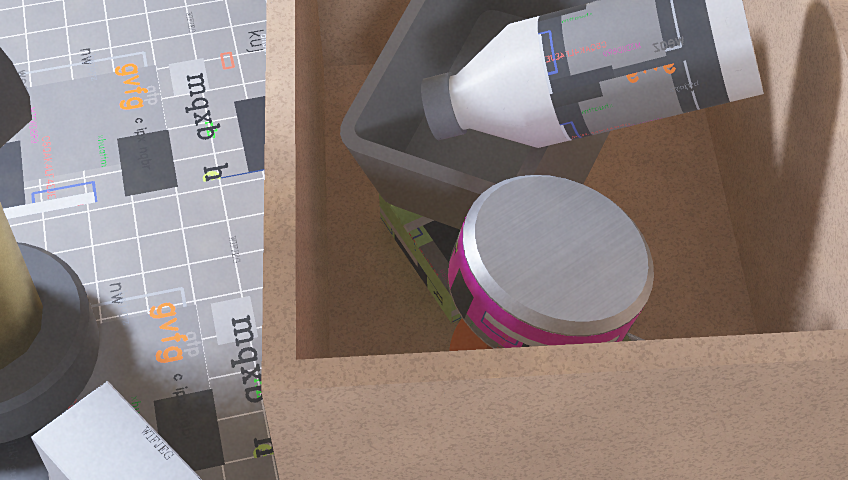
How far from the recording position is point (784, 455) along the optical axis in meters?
0.571

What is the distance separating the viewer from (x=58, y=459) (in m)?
0.552

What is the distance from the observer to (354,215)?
2.721ft

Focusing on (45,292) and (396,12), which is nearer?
(45,292)

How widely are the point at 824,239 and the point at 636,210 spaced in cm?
19.2

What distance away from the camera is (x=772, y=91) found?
2.364 ft

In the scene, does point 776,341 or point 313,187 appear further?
point 313,187

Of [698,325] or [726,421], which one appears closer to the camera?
[726,421]

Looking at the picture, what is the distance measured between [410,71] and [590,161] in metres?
0.106

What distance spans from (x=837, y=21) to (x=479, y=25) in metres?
0.230

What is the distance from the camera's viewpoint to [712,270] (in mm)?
802

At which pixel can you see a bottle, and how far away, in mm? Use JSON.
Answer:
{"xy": [598, 71], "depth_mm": 620}

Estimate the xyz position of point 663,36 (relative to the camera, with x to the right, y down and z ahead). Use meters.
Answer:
(0.104, -0.088, 0.612)

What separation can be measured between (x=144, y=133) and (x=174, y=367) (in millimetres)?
173

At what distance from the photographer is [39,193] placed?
2.779ft

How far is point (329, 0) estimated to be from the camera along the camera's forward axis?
85.6 centimetres

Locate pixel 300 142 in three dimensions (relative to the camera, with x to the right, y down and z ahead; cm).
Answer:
(-5.4, -4.2, 61.3)

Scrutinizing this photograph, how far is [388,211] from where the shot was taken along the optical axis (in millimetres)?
805
